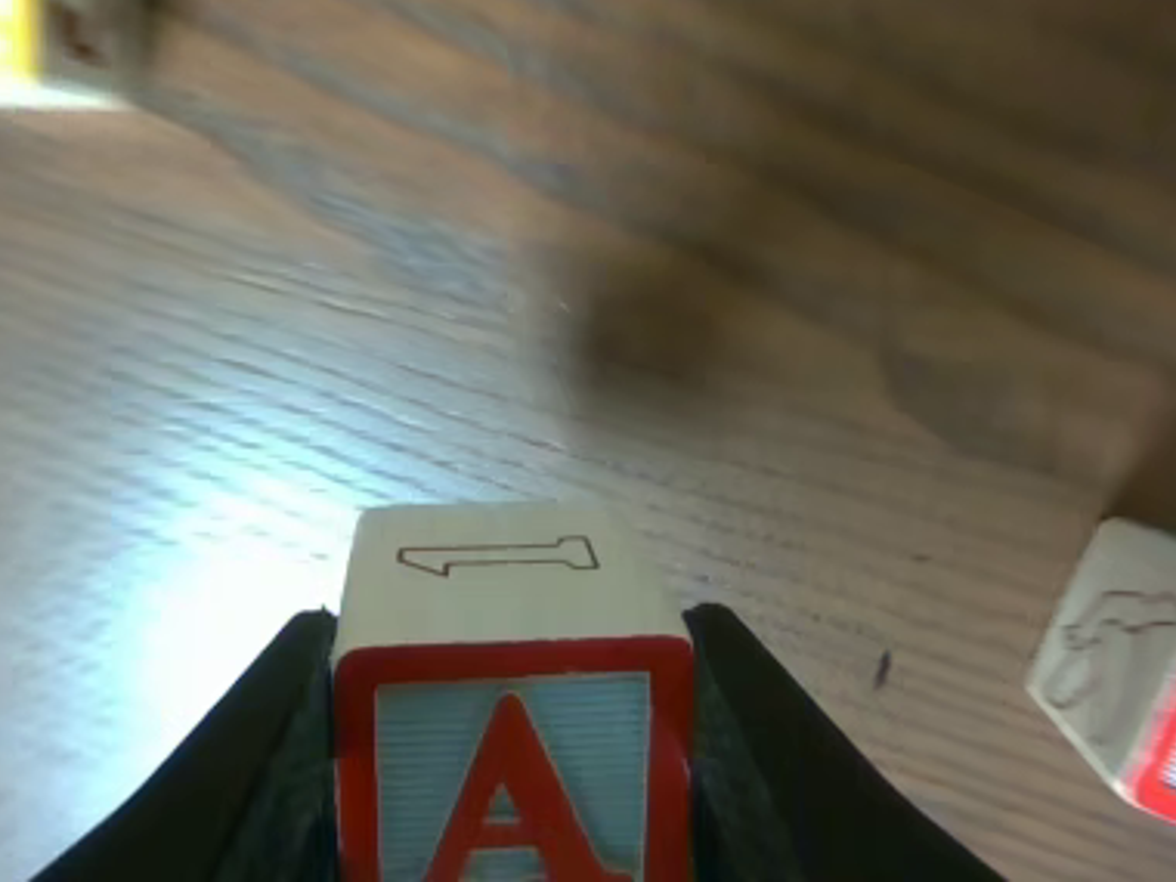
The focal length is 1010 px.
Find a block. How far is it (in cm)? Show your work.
Pixel: (512, 635)
Endpoints: (335, 693), (691, 693)
Apparent size = 691 - 335 = 356 px
Actual size: about 2.7 cm
Distance from the camera = focal length * actual size / apparent size = 1010 * 2.7 / 356 = 7.7 cm
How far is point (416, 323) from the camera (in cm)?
15.8
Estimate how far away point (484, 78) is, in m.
0.153
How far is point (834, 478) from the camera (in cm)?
15.3
